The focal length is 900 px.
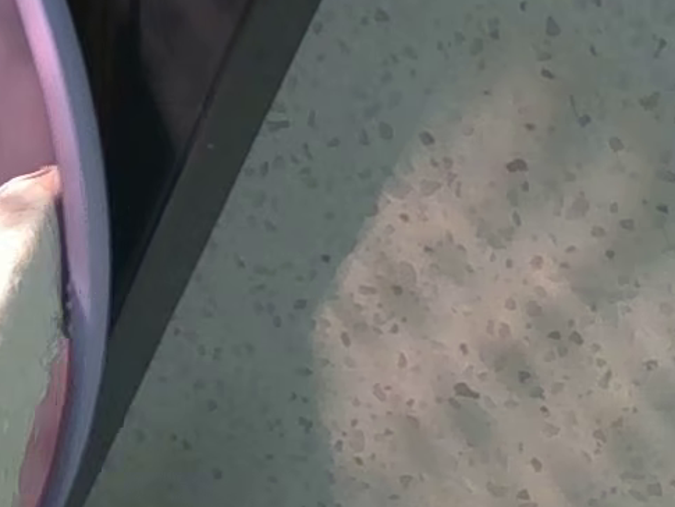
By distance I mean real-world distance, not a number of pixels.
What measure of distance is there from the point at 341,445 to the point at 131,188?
90 mm

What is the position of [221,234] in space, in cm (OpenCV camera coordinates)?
(-2.7, -0.4, 20.7)

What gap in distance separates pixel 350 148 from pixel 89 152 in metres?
0.079

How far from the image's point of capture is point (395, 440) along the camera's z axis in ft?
0.681

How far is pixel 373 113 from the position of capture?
189mm

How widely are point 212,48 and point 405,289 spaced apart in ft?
0.253

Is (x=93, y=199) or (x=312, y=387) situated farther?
(x=312, y=387)

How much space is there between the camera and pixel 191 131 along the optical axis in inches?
5.78

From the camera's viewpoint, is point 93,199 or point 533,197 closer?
point 93,199

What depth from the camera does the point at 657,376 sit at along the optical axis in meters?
0.186

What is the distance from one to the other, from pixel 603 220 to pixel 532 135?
0.073 ft

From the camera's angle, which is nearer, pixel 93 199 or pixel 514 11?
pixel 93 199

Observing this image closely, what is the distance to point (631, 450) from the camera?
7.54 inches

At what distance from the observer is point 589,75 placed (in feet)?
0.573

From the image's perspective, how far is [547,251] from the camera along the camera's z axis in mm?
186

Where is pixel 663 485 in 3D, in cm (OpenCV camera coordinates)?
(6.9, 4.9, 19.2)

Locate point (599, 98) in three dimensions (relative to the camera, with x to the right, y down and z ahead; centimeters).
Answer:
(5.0, -3.0, 17.5)

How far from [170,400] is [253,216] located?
55mm

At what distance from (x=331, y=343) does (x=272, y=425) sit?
0.027 m

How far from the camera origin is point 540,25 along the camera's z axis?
0.175 meters

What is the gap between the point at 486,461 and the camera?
7.97 inches
